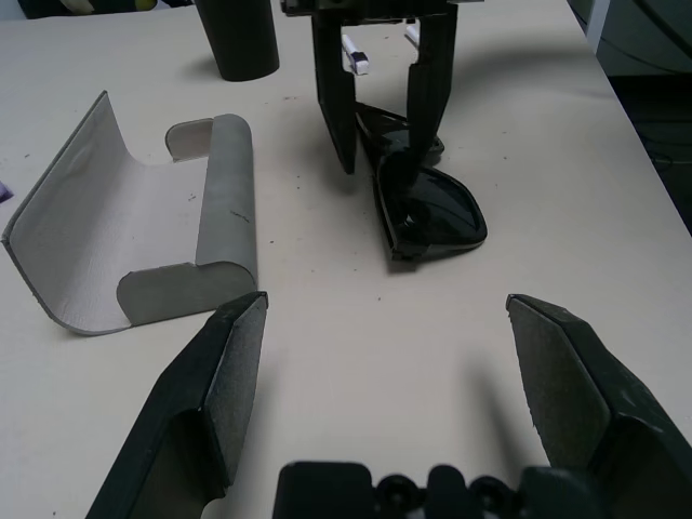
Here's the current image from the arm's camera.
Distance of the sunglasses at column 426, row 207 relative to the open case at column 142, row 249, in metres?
0.146m.
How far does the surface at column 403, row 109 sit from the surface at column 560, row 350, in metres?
0.265m.
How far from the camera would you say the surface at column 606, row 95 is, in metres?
0.294m.
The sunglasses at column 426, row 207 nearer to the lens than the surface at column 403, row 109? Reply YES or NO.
YES.
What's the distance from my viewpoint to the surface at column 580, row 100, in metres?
0.294m.
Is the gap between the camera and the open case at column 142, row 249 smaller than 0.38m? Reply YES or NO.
YES.
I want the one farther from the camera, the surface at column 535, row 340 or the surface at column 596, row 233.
The surface at column 596, row 233.
